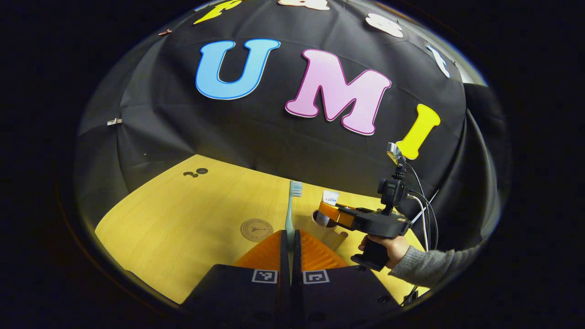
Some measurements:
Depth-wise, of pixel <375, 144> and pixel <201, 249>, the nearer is pixel <201, 249>.
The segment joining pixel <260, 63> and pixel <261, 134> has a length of 32 centimetres.
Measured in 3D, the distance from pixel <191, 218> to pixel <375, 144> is 72 centimetres.
